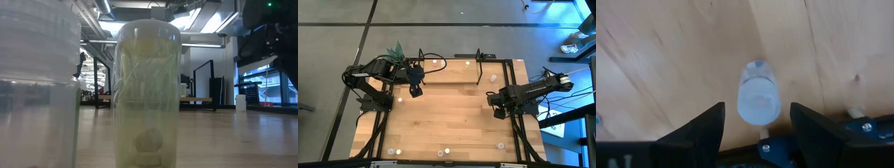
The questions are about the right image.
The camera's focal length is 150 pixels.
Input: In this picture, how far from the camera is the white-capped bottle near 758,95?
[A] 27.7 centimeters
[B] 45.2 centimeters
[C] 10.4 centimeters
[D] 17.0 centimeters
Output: [C]
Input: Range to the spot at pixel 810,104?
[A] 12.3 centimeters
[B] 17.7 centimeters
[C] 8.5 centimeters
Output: [B]
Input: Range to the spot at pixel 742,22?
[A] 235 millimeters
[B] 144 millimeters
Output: [B]
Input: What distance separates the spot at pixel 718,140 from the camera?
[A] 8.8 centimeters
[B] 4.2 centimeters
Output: [A]
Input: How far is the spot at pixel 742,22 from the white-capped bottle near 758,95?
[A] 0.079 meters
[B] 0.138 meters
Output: [A]
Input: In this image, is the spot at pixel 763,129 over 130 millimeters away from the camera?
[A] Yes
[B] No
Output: [A]
